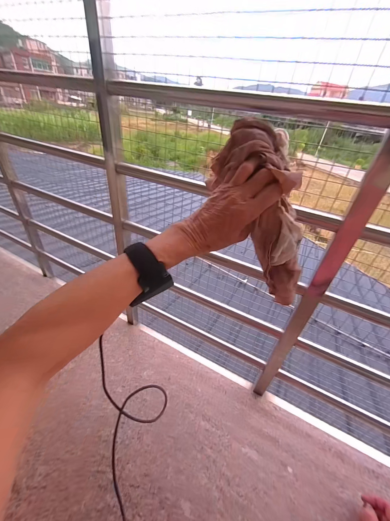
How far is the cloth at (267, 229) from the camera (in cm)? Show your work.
Opposite edges: (250, 117), (279, 303)
True span ≈ 25.7 cm
Span in the image = √((279 - 250)² + (303 - 117)²) = 188 px
Focal length ≈ 220 px
Depth = focal length × true span / span in the image = 220 × 25.7 / 188 = 30.1 cm
